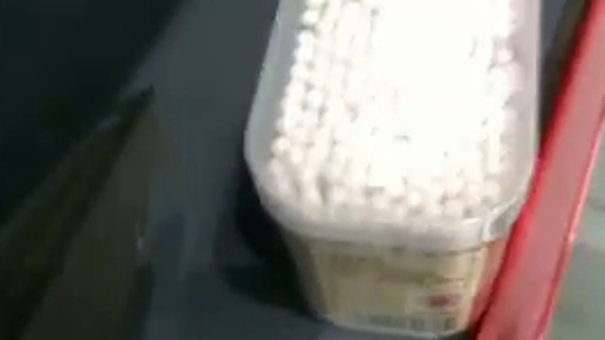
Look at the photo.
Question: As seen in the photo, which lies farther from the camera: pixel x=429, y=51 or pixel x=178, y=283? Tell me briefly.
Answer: That's pixel x=178, y=283.

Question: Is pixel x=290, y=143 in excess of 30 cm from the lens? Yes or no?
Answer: No

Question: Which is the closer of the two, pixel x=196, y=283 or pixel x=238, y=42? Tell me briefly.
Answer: Pixel x=196, y=283.

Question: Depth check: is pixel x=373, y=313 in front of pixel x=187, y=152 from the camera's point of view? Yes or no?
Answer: Yes

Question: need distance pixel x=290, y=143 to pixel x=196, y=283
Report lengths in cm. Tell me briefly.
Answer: The distance is about 8.7 cm.

